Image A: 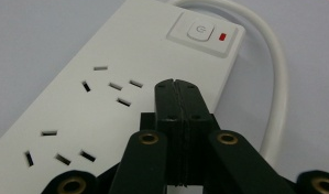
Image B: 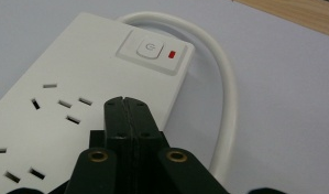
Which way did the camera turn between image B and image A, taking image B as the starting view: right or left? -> left
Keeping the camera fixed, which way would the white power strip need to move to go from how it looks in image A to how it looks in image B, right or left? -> left
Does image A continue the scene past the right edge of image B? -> no
